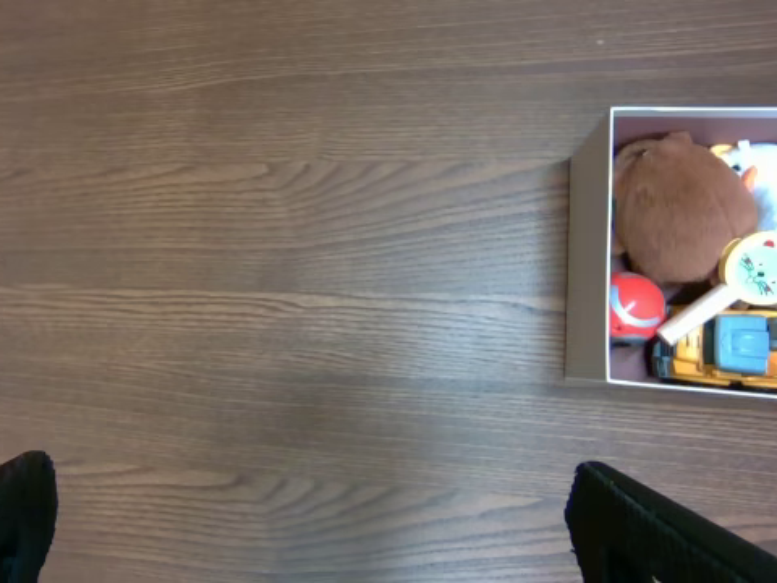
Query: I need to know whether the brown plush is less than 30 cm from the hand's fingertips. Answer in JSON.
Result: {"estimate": false}
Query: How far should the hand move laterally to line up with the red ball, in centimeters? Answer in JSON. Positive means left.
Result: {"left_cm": -23}
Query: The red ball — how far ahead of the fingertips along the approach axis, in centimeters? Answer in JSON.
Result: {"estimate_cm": 26}
